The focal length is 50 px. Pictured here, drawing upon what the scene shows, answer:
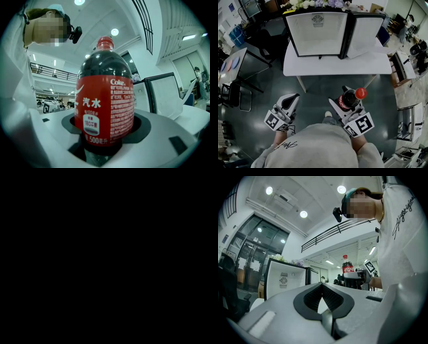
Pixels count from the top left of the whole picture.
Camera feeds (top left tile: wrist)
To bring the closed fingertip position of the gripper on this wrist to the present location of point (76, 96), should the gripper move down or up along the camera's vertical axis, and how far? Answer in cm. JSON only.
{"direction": "up", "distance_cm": 3.4}

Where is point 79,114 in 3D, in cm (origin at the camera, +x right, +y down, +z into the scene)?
(-3.0, 3.7, 4.9)

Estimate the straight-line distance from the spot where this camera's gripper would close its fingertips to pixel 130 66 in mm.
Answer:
4095

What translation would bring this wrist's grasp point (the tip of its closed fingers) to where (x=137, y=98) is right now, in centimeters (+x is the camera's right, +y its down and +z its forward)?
(42.6, 15.8, 45.4)

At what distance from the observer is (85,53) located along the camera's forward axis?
3.891 meters

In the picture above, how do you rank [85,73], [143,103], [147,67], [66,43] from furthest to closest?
[66,43], [147,67], [143,103], [85,73]

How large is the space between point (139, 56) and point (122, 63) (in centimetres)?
395.6

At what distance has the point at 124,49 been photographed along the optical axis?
3535 millimetres

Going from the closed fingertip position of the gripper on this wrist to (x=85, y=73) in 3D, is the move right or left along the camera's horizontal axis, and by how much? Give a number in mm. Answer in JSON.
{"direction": "left", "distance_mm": 17}

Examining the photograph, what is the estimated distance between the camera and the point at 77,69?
14.823 feet

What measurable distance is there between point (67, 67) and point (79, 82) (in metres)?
5.229

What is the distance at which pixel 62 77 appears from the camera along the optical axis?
3357mm

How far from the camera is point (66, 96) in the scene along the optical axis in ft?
14.178

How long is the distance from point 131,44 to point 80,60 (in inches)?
185.89

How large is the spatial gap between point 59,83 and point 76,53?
294.9 centimetres

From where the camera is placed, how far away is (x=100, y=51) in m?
0.072

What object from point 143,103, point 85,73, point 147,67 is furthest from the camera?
point 147,67

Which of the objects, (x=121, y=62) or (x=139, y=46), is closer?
(x=121, y=62)

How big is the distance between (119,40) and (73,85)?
17.411ft

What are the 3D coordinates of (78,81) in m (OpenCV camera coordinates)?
(-0.036, -0.001, 0.063)

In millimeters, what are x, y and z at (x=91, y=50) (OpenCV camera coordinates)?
(-1222, -2809, 3845)

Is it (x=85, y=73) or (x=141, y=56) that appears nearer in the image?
(x=85, y=73)

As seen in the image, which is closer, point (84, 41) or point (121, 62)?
point (121, 62)

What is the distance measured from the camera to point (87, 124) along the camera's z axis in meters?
0.043

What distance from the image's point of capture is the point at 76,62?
14.118 feet

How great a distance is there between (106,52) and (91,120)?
0.093 m

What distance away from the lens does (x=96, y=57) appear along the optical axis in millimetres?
65
